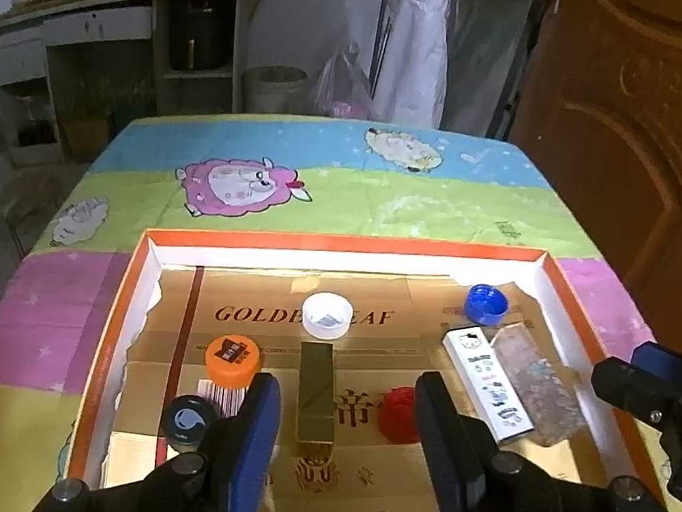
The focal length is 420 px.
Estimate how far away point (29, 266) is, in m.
0.259
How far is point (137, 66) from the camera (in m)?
1.410
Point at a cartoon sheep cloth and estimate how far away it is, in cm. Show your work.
Pixel: (228, 188)
Edge pixels: (184, 189), (304, 186)
Size in the image = sqrt((304 - 184)^2 + (189 - 186)^2) = 120 px
Real size: about 11.4 cm
Distance from the camera = focal length * real size / size in the image = 420 * 11.4 / 120 = 39.9 cm
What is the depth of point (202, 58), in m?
1.420
